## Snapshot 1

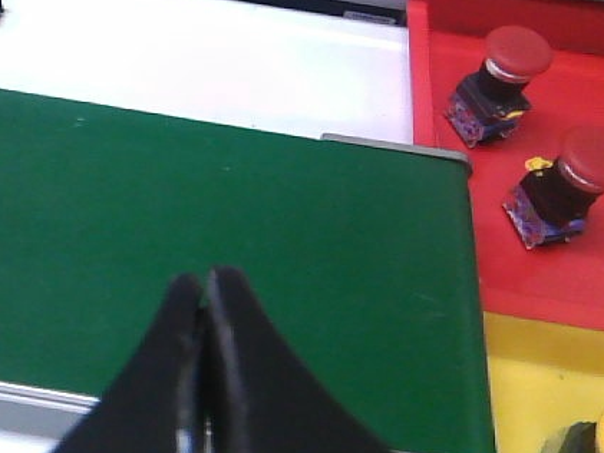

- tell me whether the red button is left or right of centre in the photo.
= right
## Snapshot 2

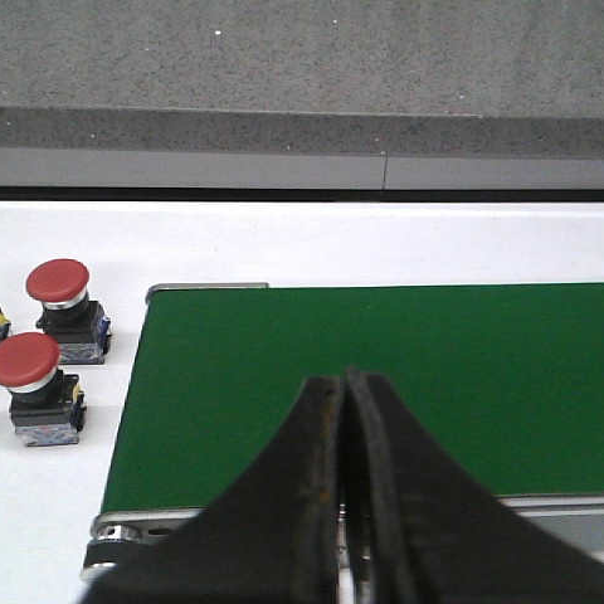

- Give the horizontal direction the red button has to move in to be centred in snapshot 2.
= right
